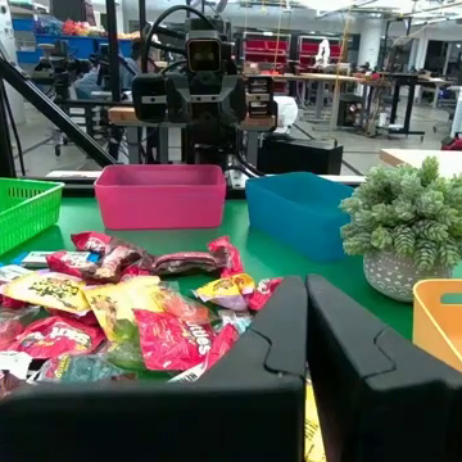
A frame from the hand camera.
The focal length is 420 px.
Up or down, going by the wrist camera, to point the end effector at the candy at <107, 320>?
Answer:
Down.
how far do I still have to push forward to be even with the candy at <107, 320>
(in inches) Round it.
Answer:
9 inches.
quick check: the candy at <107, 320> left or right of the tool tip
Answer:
Left.
